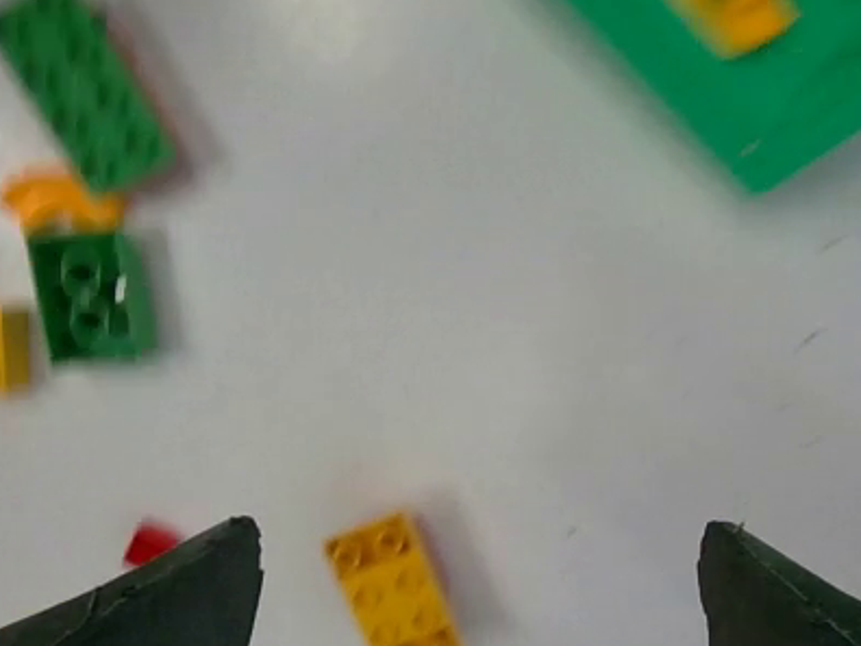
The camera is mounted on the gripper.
Operator: What direction should the gripper shift laterally to get closer to the small green brick @ (90,277)?
Robot: left
Operator: Is it left or right that the green block @ (46,31) needs to move in order to be horizontally centred in the image?
Robot: right
Operator: To head to the small green brick @ (90,277), should the green block @ (46,31) move down or up in the image?
Robot: down
